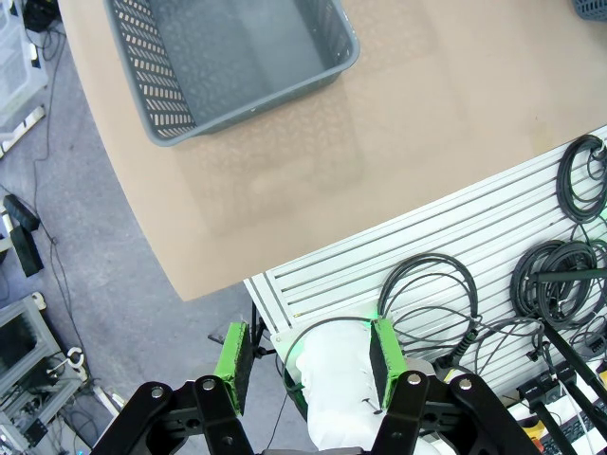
What's the distance from my viewpoint to the spot at pixel [459, 303]? (Unit: millimetres) Just the number.
623

What is the depth value of the spot at pixel [430, 319]? (Unit: millimetres) Just the number.
633

Note to self: check how much farther the spot at pixel [106, 261] is from the camera than the spot at pixel [577, 141]. (Unit: millimetres) Just the number.
953

Estimate the distance between the camera and the spot at pixel [397, 25]. (Unit: millimetres) Just the number.
380

Estimate how far from the lens the spot at pixel [61, 87] is. (Unit: millimetres) Just the number.
1255

Say the depth of the spot at pixel [170, 95]. (Unit: millimetres) Just the number.
378

What is the true 3D distance from the spot at pixel [170, 95] to the spot at pixel [459, 303]? (Unit: millimetres) Just the number.
620

Please determine how far apart the spot at pixel [577, 141] and the spot at pixel [106, 261] are. (Unit: millimetres) Just the number.
1804

